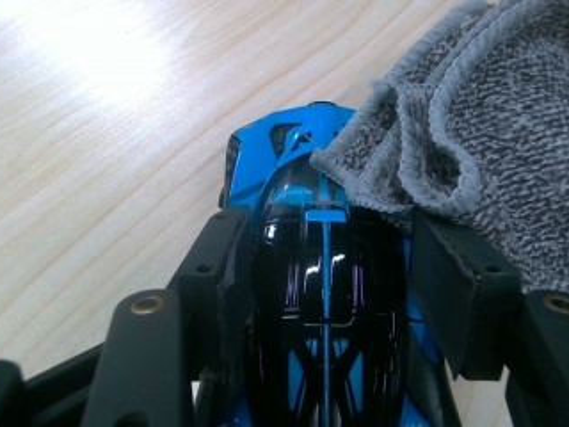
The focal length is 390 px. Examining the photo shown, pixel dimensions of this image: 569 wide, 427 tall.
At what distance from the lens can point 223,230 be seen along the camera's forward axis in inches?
3.33

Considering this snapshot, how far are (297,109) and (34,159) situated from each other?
111mm

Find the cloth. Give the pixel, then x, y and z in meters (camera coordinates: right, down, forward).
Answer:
(532,152), at (0.062, -0.015, 0.094)

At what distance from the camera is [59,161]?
0.161m

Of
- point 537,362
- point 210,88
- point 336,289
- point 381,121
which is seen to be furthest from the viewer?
point 210,88

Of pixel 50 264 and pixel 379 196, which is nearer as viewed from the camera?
pixel 379 196

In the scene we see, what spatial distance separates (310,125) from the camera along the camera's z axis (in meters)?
0.140

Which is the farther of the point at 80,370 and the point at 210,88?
the point at 210,88

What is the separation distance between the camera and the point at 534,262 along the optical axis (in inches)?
3.77

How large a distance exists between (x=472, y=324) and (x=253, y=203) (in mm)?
62

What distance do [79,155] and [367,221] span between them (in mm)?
128

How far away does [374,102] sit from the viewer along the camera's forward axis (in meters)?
0.106

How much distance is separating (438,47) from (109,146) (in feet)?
0.433

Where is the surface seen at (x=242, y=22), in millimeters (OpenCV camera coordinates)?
(-22, -101, 203)

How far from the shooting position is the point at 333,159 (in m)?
0.111

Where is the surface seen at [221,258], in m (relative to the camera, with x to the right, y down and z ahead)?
(-0.012, 0.009, 0.073)

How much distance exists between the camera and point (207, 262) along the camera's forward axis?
0.073 m

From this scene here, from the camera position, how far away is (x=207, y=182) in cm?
15.5
